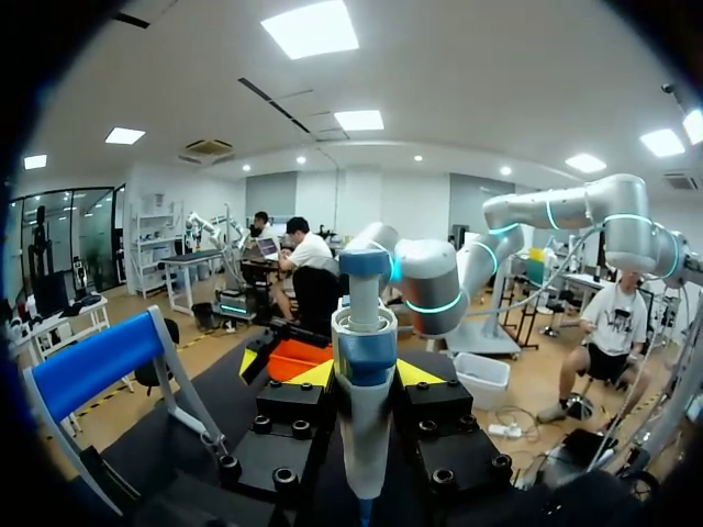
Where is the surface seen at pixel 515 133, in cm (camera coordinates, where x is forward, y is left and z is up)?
(226.1, -211.6, 194.8)

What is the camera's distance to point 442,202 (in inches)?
195.75

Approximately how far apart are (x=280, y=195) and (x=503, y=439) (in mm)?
6278

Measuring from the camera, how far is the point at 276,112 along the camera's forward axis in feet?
7.535

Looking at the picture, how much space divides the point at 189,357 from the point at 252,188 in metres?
5.294

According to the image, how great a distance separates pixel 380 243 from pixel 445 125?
3.185 metres

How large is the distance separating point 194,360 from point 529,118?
4.364 meters

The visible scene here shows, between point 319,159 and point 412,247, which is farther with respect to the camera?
point 319,159

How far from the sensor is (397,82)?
172.7 centimetres

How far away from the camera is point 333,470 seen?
29.2 cm

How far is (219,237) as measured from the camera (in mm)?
2403

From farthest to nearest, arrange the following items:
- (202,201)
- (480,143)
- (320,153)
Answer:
(202,201) > (320,153) > (480,143)

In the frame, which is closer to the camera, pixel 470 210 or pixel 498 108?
pixel 498 108

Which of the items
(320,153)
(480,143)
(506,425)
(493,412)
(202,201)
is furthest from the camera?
(202,201)

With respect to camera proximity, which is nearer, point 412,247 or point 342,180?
point 412,247

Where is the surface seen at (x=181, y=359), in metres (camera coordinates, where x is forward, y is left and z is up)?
(1.542, 1.640, -0.776)

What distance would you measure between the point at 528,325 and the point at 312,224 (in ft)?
16.492

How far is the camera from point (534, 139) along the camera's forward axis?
2234 millimetres

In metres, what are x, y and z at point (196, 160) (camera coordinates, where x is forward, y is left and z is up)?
(3.298, 3.254, 2.222)

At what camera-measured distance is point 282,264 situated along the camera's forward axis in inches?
85.95

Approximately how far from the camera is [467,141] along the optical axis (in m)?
3.019

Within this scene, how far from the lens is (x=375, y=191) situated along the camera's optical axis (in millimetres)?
4919

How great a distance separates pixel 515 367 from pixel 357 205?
435.9cm
